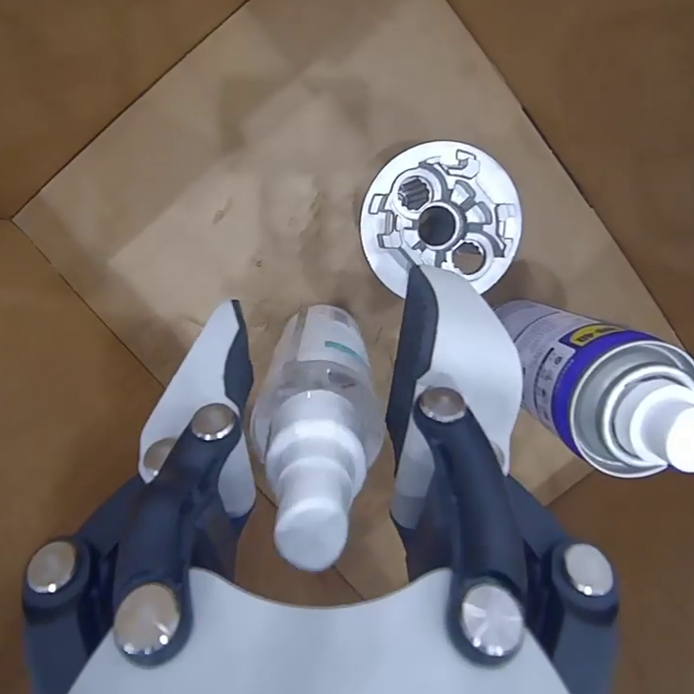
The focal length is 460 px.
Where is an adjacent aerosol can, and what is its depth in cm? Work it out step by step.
Pixel: (582, 390)
Opposite edges: (587, 463), (625, 328)
Size in the image = √((625 − 587)² + (463 − 328)²) = 140 px
Actual size ≈ 4.3 cm
Depth = focal length × actual size ÷ size in the image = 460 × 4.3 ÷ 140 = 14.1 cm
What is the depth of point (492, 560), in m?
0.06
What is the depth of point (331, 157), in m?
0.22
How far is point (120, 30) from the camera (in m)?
0.16
